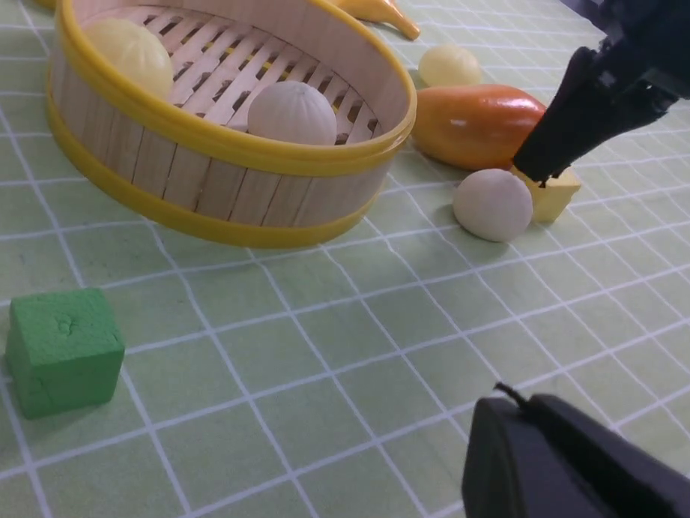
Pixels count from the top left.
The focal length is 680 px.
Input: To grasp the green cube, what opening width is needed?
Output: 0.047 m
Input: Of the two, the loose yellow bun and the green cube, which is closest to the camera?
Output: The green cube
